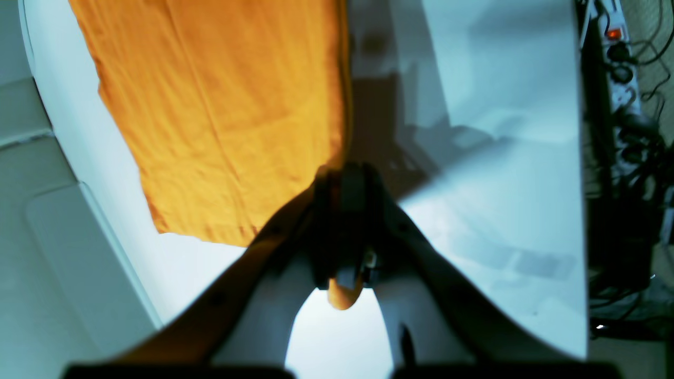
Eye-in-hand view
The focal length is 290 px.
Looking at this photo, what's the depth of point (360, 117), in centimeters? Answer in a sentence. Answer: The estimated depth of point (360, 117) from the camera is 15.2 cm.
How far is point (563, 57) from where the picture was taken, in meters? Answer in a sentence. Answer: The distance from the camera to point (563, 57) is 0.100 m.
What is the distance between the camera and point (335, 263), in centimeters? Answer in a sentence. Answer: From the viewpoint of this photo, point (335, 263) is 9.6 cm away.
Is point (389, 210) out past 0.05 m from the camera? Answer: yes
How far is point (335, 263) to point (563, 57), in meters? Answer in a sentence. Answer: The straight-line distance between point (335, 263) and point (563, 57) is 0.107 m.
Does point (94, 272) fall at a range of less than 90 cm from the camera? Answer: yes
